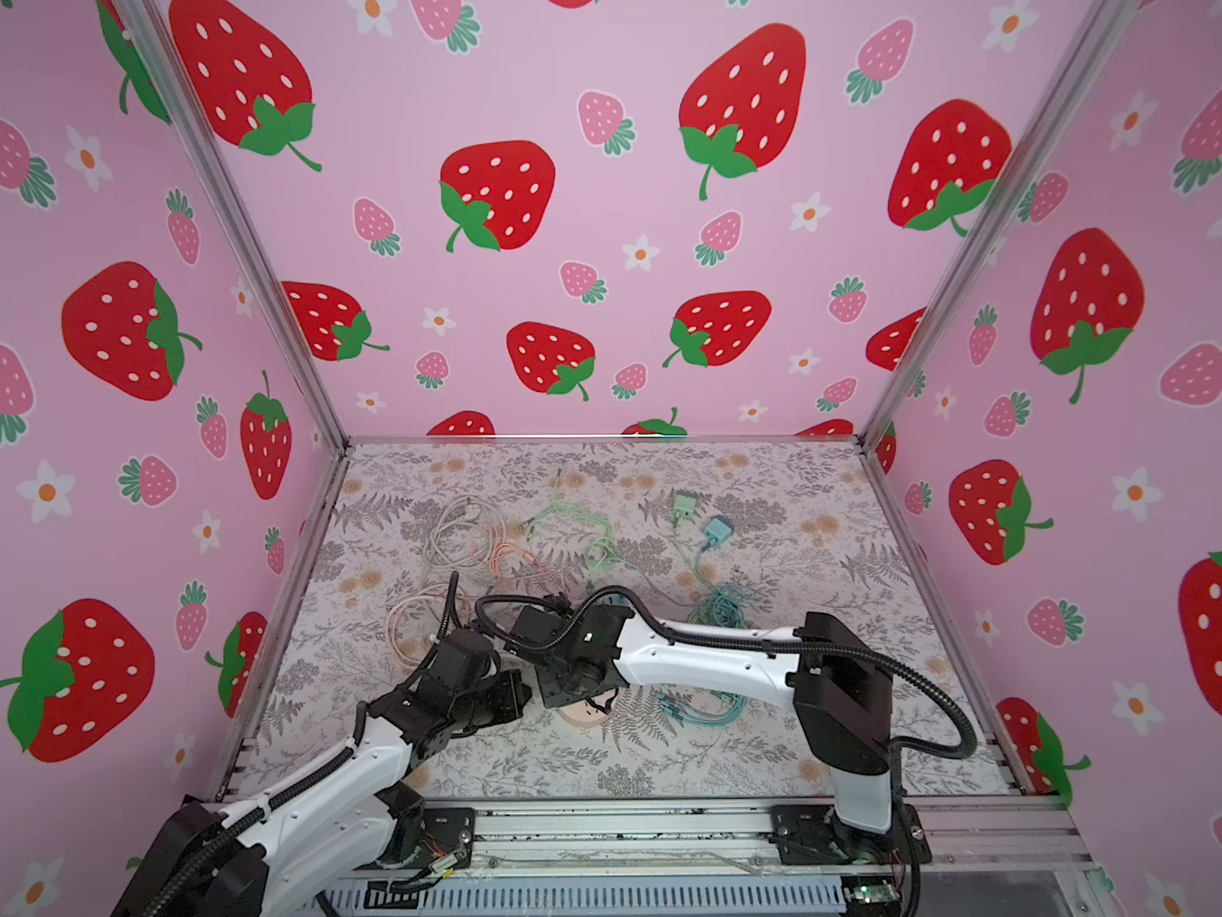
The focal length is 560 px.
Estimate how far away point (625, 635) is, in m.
0.58
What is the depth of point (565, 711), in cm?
84.7
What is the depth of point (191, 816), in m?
0.44
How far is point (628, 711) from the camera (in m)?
0.87
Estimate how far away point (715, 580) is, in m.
1.02
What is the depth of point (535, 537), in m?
1.08
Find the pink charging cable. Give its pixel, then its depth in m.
(494, 562), 1.018 m
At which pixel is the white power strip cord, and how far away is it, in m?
(465, 531), 1.092 m
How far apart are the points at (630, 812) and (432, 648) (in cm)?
37.9
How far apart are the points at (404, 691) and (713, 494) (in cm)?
73.4
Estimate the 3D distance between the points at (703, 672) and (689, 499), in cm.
62.8
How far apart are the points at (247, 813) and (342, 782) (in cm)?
8.4
